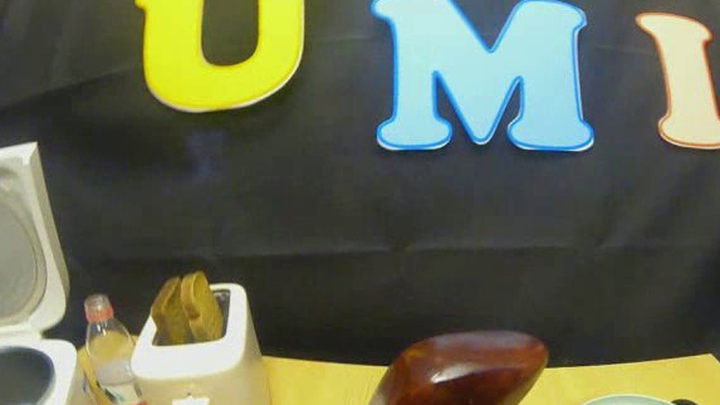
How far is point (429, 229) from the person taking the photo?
0.614 m

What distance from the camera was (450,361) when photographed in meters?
0.061

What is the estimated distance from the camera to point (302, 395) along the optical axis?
1.568ft

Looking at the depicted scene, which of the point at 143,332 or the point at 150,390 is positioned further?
the point at 143,332

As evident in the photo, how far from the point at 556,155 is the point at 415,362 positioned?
0.609 meters

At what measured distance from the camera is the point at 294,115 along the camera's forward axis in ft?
2.002

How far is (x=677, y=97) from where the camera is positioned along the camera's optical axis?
1.748ft

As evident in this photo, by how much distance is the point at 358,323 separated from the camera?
25.29 inches

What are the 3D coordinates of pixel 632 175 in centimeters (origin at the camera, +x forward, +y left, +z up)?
(56.2, -44.8, 6.7)

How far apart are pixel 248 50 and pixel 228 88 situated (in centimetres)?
7.7

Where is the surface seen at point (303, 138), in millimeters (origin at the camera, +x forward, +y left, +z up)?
(614, 87, 112)

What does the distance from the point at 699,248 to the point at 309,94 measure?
0.740 meters

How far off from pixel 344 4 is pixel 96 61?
1.583ft

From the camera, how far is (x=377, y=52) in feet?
1.934

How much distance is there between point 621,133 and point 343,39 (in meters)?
0.477

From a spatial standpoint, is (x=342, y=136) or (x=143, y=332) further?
(x=342, y=136)

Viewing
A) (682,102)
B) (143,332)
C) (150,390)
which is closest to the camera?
(150,390)

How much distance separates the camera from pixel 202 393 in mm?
305

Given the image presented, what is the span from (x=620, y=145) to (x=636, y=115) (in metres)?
0.073

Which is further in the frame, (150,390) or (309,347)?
(309,347)

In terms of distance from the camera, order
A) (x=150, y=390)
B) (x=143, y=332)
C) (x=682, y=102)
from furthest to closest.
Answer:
(x=682, y=102)
(x=143, y=332)
(x=150, y=390)

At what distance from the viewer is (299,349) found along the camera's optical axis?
2.149 ft

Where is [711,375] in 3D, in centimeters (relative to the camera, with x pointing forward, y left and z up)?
(39.9, -56.1, -28.4)
